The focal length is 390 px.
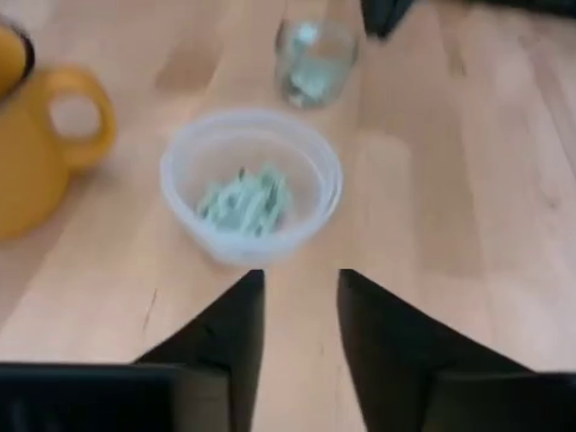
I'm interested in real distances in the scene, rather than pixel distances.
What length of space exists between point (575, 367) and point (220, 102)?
0.32 metres

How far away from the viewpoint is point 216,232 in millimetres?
202

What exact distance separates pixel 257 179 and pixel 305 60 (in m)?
0.12

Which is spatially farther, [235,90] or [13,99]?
[235,90]

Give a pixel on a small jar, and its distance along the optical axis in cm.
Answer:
[317,54], 34.7 cm

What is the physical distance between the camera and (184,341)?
2.57 inches

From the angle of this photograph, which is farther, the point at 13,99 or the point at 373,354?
the point at 13,99

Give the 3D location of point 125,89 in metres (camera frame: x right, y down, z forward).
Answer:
(-0.146, -0.113, 0.336)

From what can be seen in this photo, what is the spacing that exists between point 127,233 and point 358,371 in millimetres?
205

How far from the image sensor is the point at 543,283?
280mm

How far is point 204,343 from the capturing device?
0.07 meters

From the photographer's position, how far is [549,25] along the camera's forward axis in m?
0.53

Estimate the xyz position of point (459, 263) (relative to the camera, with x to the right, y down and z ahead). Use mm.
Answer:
(117, 33, 279)

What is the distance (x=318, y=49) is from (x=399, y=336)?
1.075ft

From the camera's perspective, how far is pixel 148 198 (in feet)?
0.88

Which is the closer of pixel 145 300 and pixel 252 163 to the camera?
pixel 145 300

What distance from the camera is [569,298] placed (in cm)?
27.7

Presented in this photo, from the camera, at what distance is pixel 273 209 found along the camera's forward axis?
0.26 m
